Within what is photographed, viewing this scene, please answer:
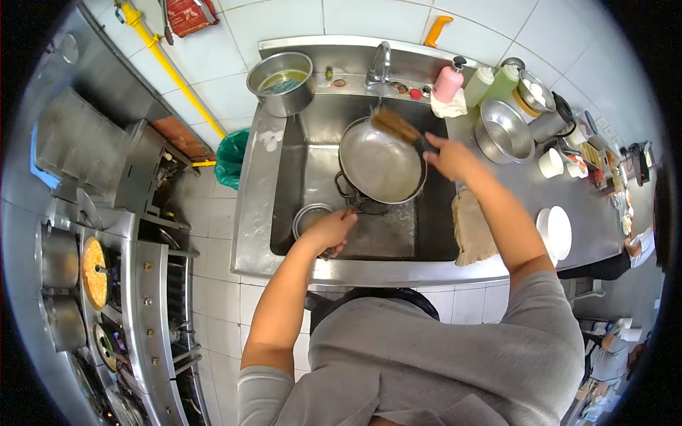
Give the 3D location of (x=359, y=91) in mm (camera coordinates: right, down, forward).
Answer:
(75, -420, 650)

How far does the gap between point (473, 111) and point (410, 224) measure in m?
0.54

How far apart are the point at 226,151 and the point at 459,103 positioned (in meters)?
1.12

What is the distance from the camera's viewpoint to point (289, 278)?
370 mm

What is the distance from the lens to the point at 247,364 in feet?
0.94

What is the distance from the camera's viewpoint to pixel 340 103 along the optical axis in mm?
818

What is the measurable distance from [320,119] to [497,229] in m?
0.79

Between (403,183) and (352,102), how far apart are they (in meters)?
0.41

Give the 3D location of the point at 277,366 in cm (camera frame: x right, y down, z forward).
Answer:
(-10.1, 25.6, 29.8)

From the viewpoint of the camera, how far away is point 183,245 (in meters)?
1.46

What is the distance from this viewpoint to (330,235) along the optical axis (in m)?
0.43

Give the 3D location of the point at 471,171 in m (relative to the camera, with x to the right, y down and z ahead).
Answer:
(0.242, -0.080, 0.337)

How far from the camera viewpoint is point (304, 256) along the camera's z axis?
387 millimetres

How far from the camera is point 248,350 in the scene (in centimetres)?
30.2

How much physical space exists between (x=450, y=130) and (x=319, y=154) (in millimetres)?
617

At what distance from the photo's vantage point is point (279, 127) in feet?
2.03

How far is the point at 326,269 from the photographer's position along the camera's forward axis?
24.15 inches
